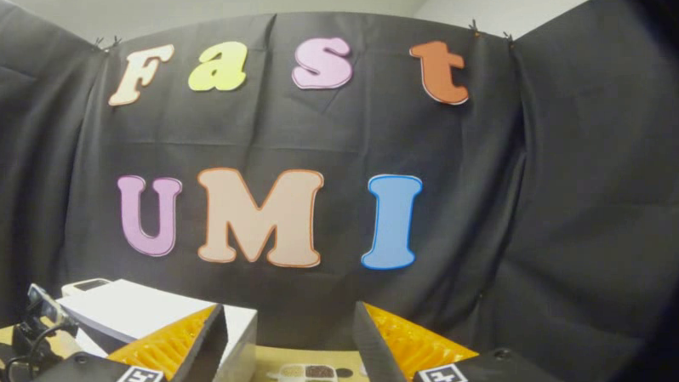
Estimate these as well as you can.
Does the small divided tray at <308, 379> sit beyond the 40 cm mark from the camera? Yep
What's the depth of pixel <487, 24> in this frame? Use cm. 95.1
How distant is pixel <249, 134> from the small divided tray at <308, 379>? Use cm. 80.0
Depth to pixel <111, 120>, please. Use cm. 76.3
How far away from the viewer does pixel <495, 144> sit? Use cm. 76.4
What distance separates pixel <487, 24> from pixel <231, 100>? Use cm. 126.6
